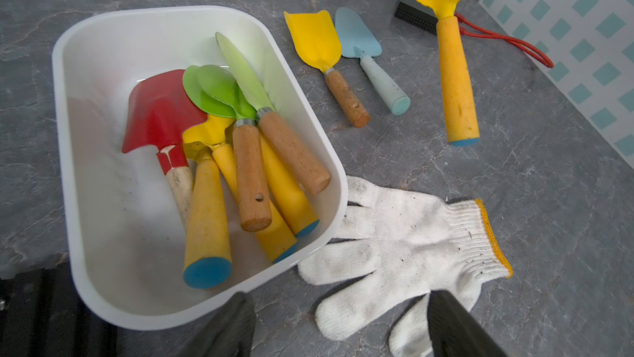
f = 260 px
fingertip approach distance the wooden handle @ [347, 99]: 22.7 cm
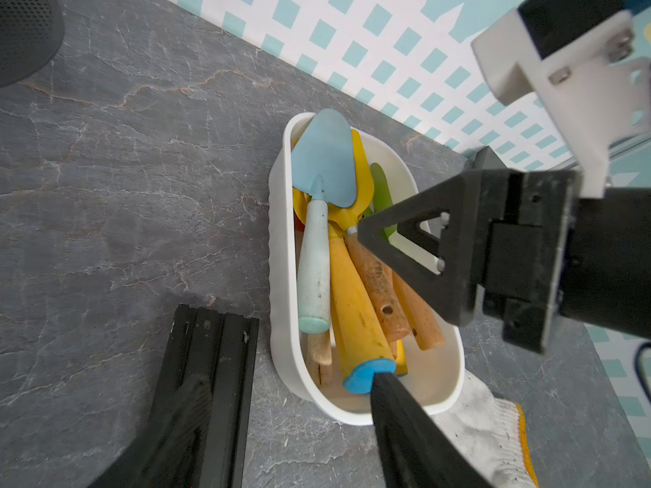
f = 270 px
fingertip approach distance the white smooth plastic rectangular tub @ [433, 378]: 8.6 cm
